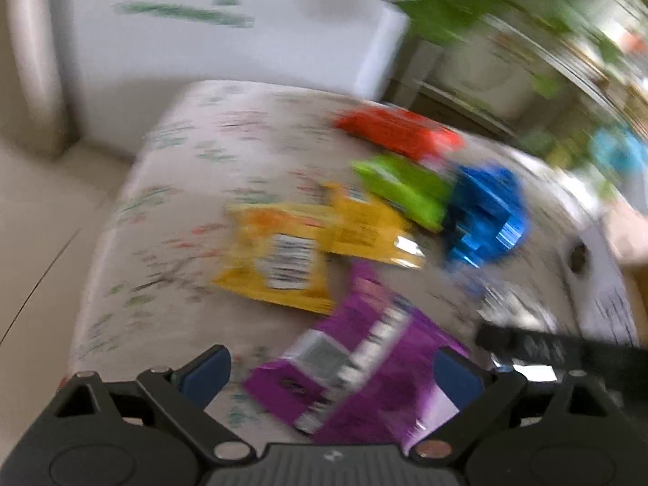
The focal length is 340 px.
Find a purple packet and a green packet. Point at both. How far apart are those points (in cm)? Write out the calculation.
Purple packet: pixel (355, 380), depth ≈ 15.9 cm
Green packet: pixel (419, 193), depth ≈ 24.4 cm
Gap across the image ≈ 12.2 cm
Depth gap = 24.4 - 15.9 = 8.5 cm
Total distance = √(gap across the image² + depth gap²) = √(12.2² + 8.5²) = 14.9 cm
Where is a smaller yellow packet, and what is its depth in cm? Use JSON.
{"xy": [368, 228], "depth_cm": 21.6}
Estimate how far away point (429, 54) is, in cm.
49.2
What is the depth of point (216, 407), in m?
0.156
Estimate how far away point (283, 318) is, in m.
0.192
